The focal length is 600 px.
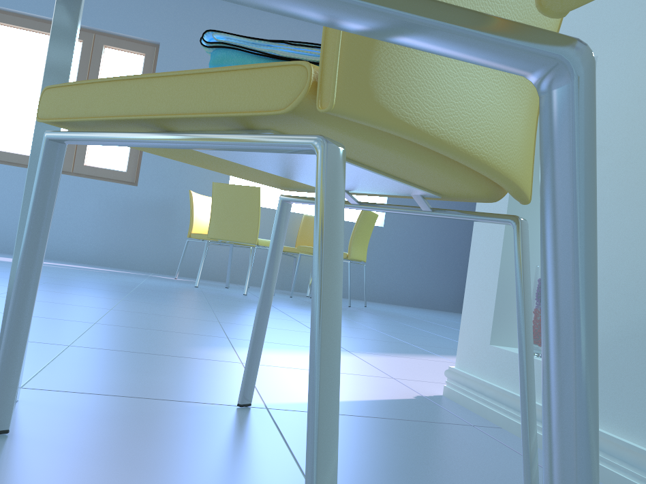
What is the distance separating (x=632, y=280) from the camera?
804mm

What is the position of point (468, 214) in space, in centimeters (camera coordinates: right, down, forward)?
(17, -3, 70)

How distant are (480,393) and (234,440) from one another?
0.55m

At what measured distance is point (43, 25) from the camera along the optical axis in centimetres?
507

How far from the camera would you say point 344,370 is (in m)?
1.41

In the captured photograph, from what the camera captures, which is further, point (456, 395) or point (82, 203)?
point (82, 203)

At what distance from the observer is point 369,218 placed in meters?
4.33

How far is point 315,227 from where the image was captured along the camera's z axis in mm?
397

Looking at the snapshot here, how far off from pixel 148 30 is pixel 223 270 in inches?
85.1

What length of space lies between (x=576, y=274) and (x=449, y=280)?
575cm

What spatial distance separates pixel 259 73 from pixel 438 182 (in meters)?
0.25

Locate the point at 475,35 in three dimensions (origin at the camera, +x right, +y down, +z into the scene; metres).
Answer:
(0.05, -0.07, 0.20)

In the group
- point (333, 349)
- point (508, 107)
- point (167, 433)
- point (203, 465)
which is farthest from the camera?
point (167, 433)

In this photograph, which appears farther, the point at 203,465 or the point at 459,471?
the point at 459,471

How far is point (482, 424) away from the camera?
3.40ft

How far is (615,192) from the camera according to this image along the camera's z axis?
86 centimetres

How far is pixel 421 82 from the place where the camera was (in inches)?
18.1

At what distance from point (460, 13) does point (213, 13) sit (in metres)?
5.59

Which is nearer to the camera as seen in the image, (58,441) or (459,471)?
(58,441)

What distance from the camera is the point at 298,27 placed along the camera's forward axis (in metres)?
5.52

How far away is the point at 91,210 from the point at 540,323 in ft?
15.4

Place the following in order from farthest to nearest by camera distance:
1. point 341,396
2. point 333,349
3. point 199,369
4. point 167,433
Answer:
1. point 199,369
2. point 341,396
3. point 167,433
4. point 333,349

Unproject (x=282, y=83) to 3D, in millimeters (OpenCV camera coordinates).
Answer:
(-29, -114, 435)
